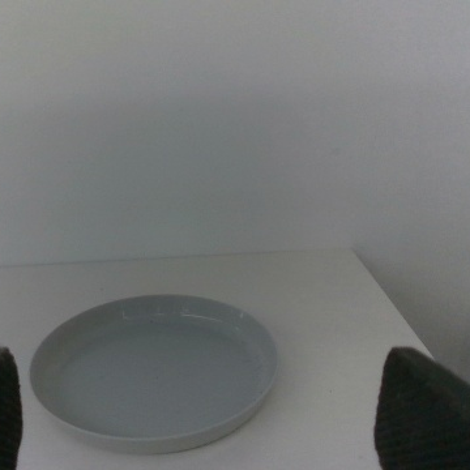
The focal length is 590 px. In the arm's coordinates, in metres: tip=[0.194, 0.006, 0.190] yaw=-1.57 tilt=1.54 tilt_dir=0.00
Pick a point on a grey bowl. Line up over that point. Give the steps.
Grey bowl: at (157, 372)
Where the gripper would land: below the image
Offset right in the image ≈ -0.020 m
Offset up in the image ≈ 0.283 m
Image right, in the arm's axes = (cos(yaw), sin(yaw)) = (cos(-1.57), sin(-1.57)) = (0.001, -1.000)
Image up, in the arm's axes = (-sin(yaw), cos(yaw)) = (1.000, 0.001)
Move = offset right × image right + offset up × image up = -0.020 × (0.001, -1.000) + 0.283 × (1.000, 0.001) = (0.283, 0.020) m
Target = tip + move = (0.194, 0.006) + (0.283, 0.020) = (0.477, 0.026) m
Length of the move = √(0.283² + 0.020²) = 0.284 m
Lined up to begin with (within 0.02 m)? 0.284 ≥ 0.02, so no
